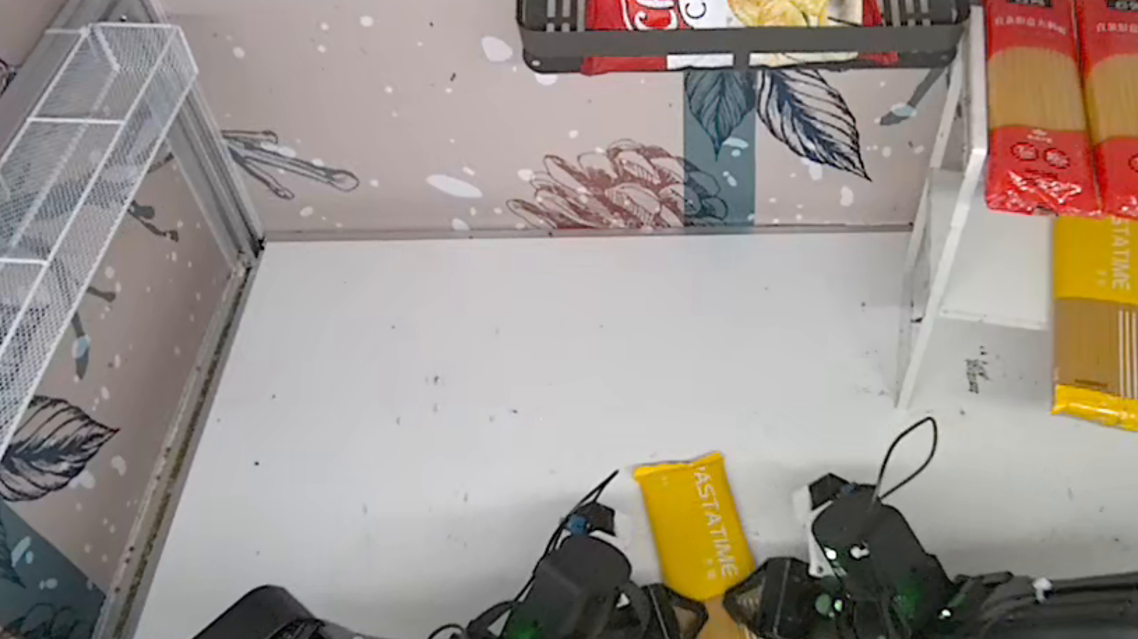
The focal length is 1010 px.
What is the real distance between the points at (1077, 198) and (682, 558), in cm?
46.5
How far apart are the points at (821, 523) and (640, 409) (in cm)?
35.1
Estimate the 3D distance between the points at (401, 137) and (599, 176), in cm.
23.4
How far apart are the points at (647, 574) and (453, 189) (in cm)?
54.1
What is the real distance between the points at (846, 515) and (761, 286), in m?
0.47
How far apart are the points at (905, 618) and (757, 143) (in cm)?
64.2
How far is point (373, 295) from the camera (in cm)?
120.8
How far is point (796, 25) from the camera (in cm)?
90.0
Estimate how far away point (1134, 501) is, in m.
1.01
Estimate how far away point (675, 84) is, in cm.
113.7
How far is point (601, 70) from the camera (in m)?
0.92
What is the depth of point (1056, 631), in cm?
59.8
